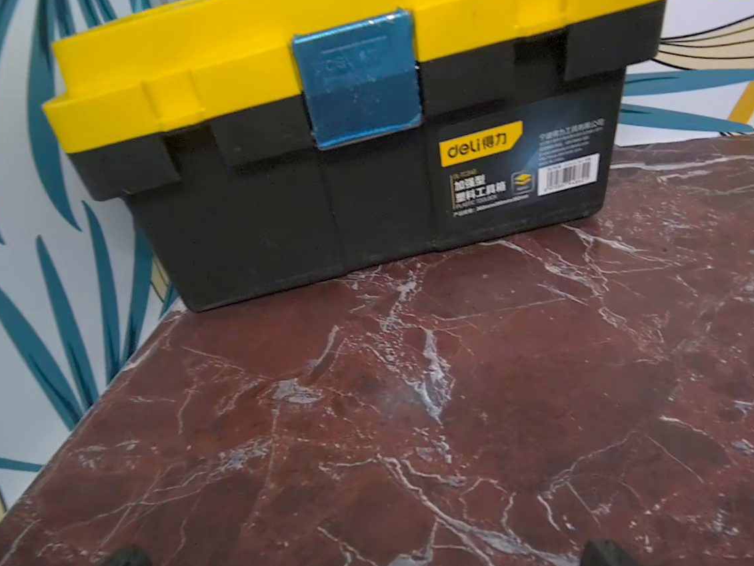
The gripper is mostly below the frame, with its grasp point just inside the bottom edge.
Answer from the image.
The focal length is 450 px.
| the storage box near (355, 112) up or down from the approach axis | up |
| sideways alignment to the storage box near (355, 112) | 0.2 in to the left |
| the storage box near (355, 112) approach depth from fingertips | 8.5 in |
